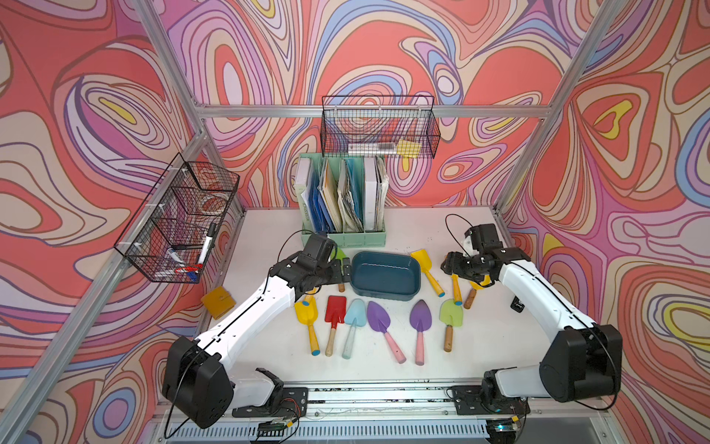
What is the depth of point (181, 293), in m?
0.86
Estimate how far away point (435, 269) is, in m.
1.02
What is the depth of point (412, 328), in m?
0.88
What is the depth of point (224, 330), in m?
0.45
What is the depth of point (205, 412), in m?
0.40
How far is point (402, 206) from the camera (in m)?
1.27
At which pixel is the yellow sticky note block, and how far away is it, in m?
(219, 301), 0.940 m
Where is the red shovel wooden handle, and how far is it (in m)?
(335, 306), 0.928 m
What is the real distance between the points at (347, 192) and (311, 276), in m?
0.46
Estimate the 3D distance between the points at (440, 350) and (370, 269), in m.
0.36
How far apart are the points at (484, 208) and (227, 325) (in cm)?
115.5
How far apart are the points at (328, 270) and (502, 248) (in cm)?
41.6
